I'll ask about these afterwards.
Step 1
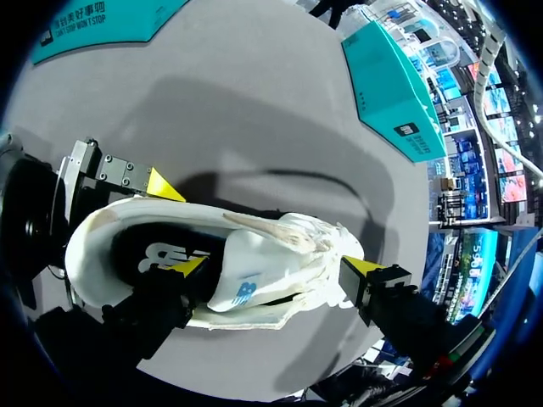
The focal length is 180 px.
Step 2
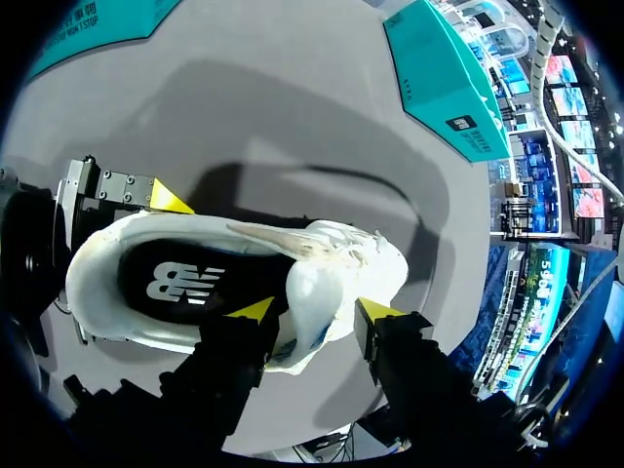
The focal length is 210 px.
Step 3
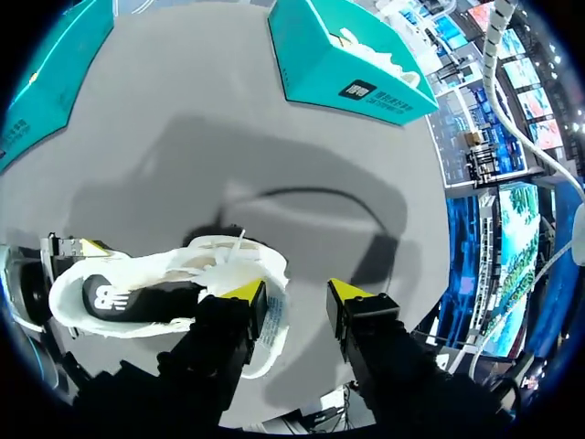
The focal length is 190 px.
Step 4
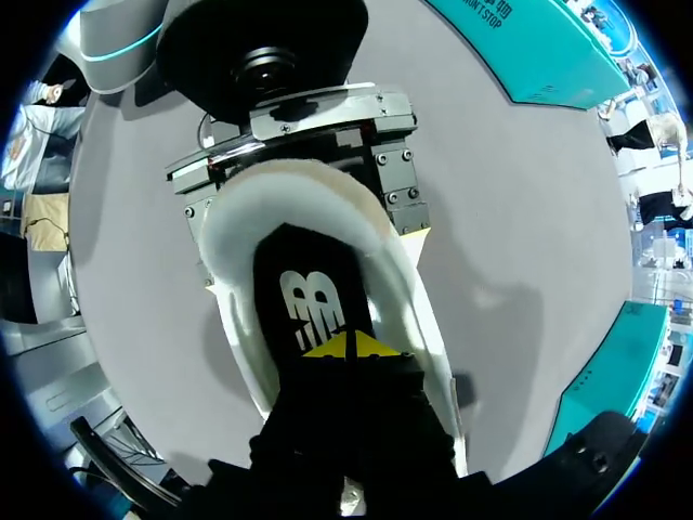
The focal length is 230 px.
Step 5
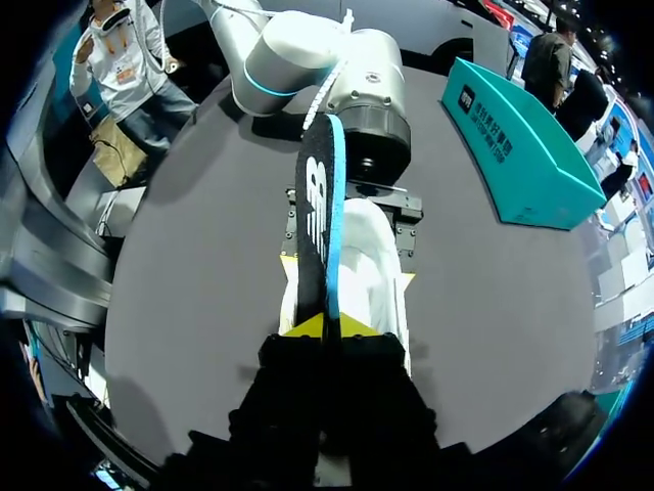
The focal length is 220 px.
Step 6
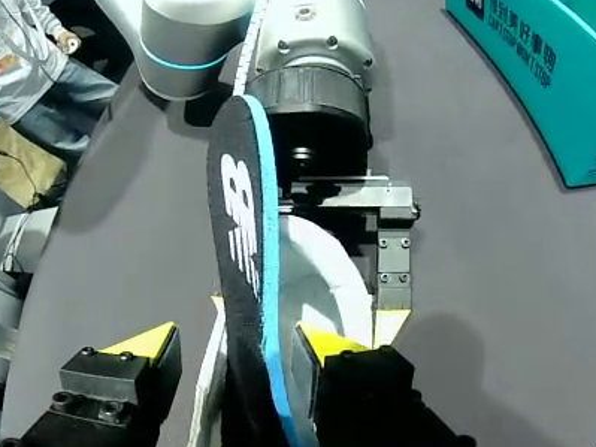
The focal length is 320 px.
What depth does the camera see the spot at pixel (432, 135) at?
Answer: Roughly 28.6 centimetres
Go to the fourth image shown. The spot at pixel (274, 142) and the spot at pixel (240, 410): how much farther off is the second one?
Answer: Roughly 5.6 centimetres
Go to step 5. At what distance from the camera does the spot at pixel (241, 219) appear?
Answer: Roughly 26.1 centimetres
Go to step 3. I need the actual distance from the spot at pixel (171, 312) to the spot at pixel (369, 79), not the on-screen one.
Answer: Roughly 44.9 centimetres
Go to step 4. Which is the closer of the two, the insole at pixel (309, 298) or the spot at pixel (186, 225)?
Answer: The insole at pixel (309, 298)
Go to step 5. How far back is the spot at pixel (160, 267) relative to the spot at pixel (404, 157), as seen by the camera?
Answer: Roughly 7.9 centimetres
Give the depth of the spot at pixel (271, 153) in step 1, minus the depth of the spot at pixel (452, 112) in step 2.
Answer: -4.5 centimetres
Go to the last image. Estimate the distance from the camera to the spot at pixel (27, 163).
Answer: Roughly 118.6 centimetres
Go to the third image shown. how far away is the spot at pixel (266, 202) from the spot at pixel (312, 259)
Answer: Roughly 11.3 centimetres
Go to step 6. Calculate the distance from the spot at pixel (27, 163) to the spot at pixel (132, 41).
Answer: Roughly 151.4 centimetres
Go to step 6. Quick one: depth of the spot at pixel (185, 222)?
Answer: Roughly 29.6 centimetres
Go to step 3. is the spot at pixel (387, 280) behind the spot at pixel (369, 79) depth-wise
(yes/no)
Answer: Yes
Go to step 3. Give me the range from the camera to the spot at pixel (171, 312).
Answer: Roughly 18.8 centimetres
